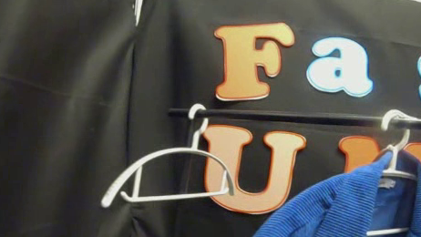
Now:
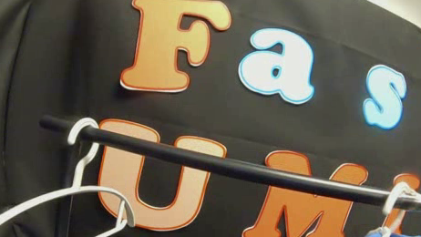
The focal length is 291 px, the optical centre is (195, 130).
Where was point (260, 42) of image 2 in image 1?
[320, 50]
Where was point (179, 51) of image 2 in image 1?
[258, 66]
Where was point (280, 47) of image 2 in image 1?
[338, 52]
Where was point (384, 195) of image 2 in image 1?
[379, 120]
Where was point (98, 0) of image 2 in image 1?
[188, 35]
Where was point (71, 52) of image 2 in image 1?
[175, 76]
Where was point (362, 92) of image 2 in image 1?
[416, 79]
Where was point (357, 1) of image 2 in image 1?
[396, 1]
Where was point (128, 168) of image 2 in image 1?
[230, 160]
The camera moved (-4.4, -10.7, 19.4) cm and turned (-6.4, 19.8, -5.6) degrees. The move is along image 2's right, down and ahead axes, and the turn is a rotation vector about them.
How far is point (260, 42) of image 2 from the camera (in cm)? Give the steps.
Same point in image 1: (320, 50)
Lens distortion: too large to triangulate
Estimated depth ≈ 78.7 cm
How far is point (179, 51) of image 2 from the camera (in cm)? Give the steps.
Same point in image 1: (258, 66)
Lens distortion: too large to triangulate
Estimated depth ≈ 75.2 cm
